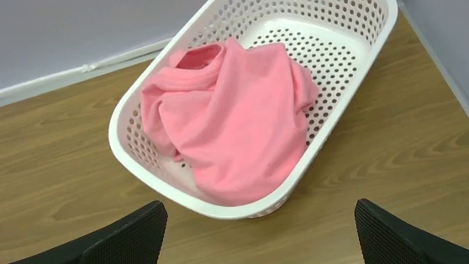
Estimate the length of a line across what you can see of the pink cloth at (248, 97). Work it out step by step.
Actual size ≈ 16.7 cm
Edges: (186, 160), (289, 57)
Apparent size = √((289 − 186)² + (160 − 57)²) = 146 px
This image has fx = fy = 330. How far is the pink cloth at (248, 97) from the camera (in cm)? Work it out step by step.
Distance from the camera = focal length × actual size / apparent size = 330 × 16.7 / 146 = 37.7 cm
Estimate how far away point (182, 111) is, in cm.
37.5
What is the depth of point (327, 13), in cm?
47.9
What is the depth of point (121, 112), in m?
0.387
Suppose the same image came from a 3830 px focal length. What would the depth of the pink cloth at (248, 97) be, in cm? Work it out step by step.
Distance from the camera = focal length × actual size / apparent size = 3830 × 16.7 / 146 = 438.1 cm
